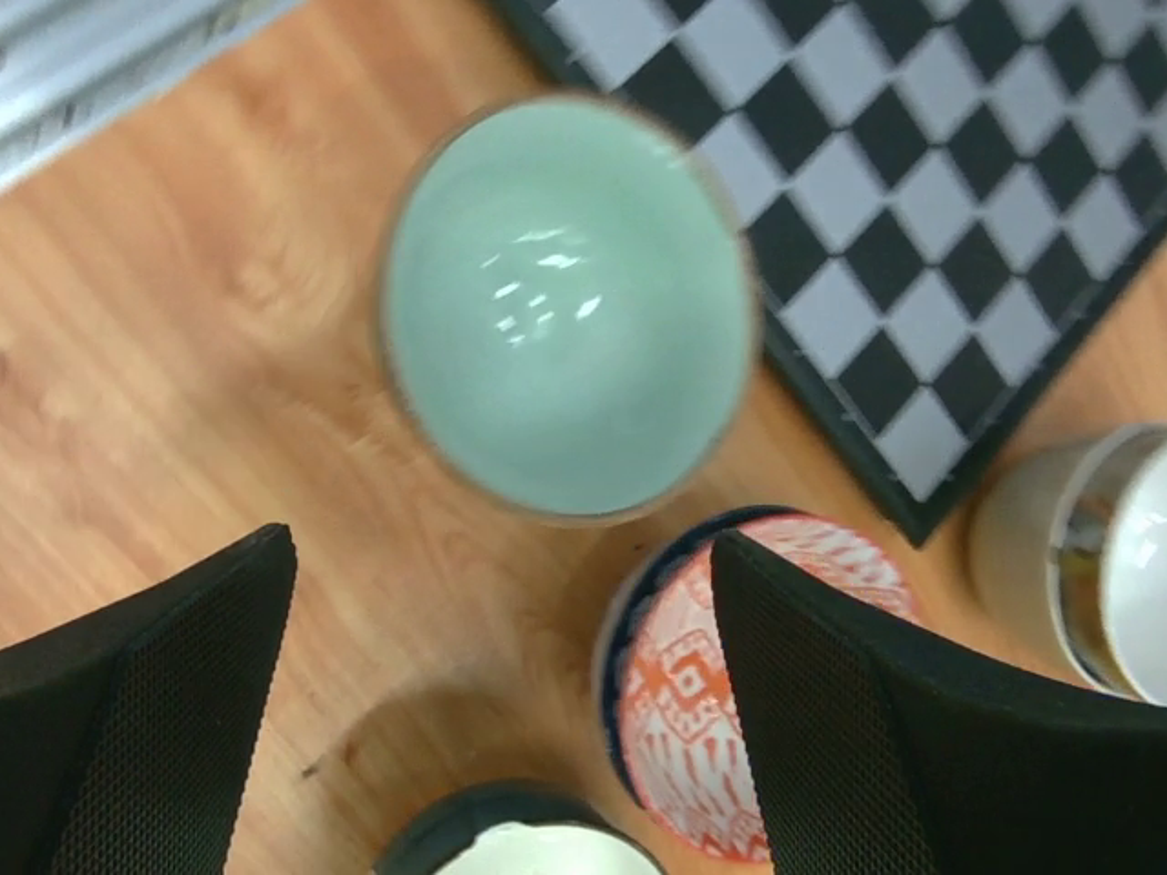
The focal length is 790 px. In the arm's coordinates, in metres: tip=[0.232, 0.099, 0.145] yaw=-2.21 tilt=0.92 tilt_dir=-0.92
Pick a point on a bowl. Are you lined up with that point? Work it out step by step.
Bowl: at (571, 323)
Where the gripper would land if lowered straight down: (372, 494)
Error right in the image ≈ 0.057 m
Error up in the image ≈ 0.059 m
Image right, in the arm's axes = (cos(yaw), sin(yaw)) = (cos(-2.21), sin(-2.21)) = (-0.597, -0.803)
Image up, in the arm's axes = (-sin(yaw), cos(yaw)) = (0.803, -0.597)
Move = error right × image right + error up × image up = 0.057 × (-0.597, -0.803) + 0.059 × (0.803, -0.597) = (0.013, -0.081) m
Target = tip + move = (0.232, 0.099) + (0.013, -0.081) = (0.245, 0.018) m
Distance to move = √(0.013² + (-0.081)²) = 0.082 m
Lined up (within 0.02 m)? 0.082 ≥ 0.02, so no
